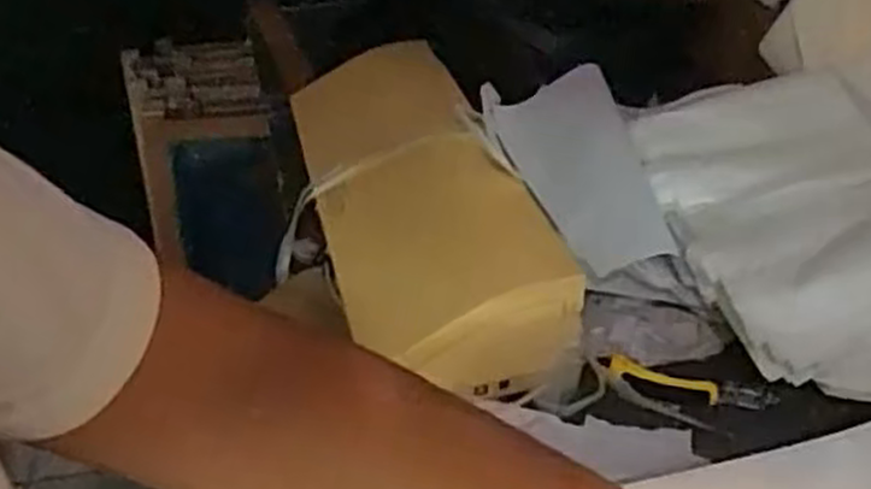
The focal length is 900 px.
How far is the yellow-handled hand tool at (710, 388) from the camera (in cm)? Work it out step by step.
Edge pixels: (602, 367), (777, 402)
Actual size parallel to the image plane ≈ 16.1 cm
Size in pixels = √((777 - 602)² + (402 - 367)²) = 178 px
Depth = focal length × actual size / size in pixels = 900 × 16.1 / 178 = 81.4 cm
